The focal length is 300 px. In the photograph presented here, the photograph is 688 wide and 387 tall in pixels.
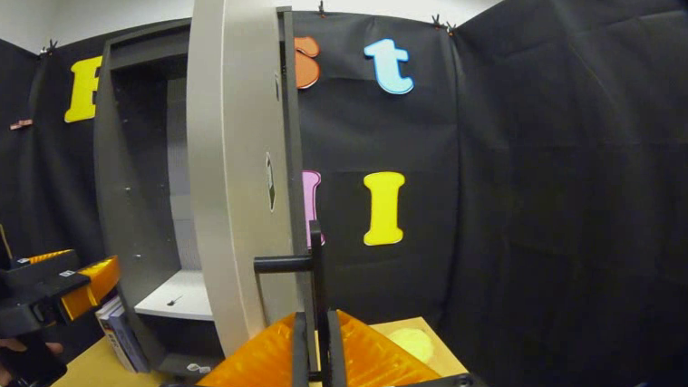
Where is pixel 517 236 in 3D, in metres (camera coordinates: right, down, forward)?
(0.549, 0.155, 0.792)

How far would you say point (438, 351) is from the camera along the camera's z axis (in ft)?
2.22

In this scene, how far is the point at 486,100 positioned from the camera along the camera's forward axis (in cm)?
88.7

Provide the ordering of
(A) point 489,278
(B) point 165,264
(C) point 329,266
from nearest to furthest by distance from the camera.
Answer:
(B) point 165,264 < (A) point 489,278 < (C) point 329,266

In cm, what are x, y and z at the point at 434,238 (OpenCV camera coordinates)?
(36.7, 20.7, 111.5)

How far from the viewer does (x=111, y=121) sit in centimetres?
35.4

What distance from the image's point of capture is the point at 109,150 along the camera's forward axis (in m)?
0.36

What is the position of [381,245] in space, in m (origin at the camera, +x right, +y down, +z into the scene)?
(0.145, 0.223, 1.087)

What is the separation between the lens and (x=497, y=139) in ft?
2.84

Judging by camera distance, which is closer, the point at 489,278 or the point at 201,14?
the point at 201,14

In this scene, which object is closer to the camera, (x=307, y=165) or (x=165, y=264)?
(x=165, y=264)

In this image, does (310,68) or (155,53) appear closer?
(155,53)

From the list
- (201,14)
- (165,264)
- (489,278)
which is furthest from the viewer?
(489,278)

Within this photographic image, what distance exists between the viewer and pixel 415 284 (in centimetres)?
113.3

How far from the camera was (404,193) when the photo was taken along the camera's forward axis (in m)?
1.07

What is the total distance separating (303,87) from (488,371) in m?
1.38

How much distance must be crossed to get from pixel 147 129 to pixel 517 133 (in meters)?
0.98

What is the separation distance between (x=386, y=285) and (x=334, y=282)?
212 mm

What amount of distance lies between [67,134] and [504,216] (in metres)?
1.51

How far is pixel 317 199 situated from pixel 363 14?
0.88 metres

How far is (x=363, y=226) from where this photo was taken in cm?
106.5

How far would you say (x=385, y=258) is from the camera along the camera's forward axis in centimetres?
109.8

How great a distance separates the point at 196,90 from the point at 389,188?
97.4 centimetres
